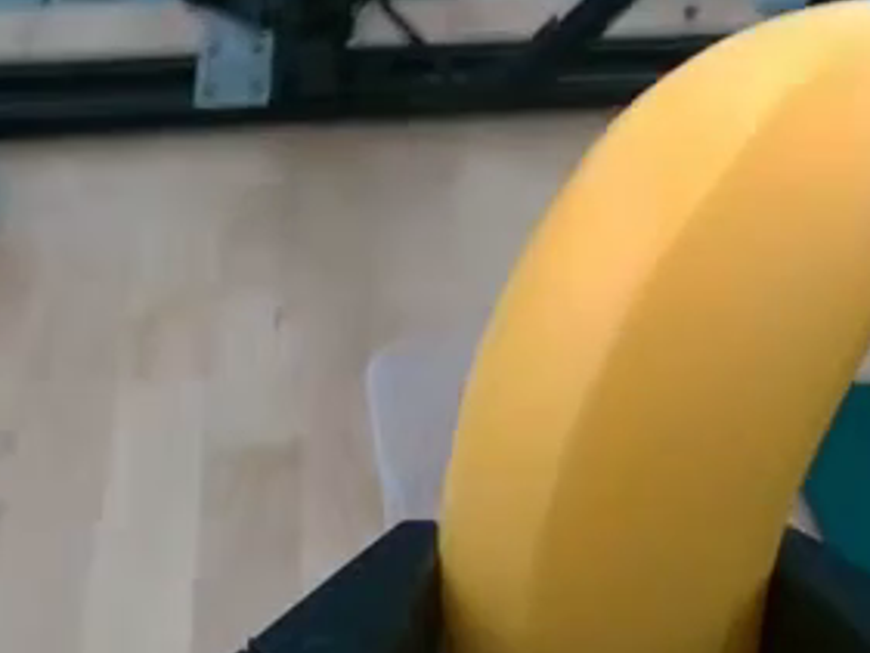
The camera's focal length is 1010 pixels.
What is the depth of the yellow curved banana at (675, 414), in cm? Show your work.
Physical size ≈ 3.2 cm
Edge pixels: (476, 362), (811, 451)
Apparent size = sqrt((811 - 476)^2 + (451 - 362)^2) = 347 px
Depth = focal length * physical size / apparent size = 1010 * 3.2 / 347 = 9.3 cm
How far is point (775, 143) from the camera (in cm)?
8.4
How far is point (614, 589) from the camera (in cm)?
9.0
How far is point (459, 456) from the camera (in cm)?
9.4
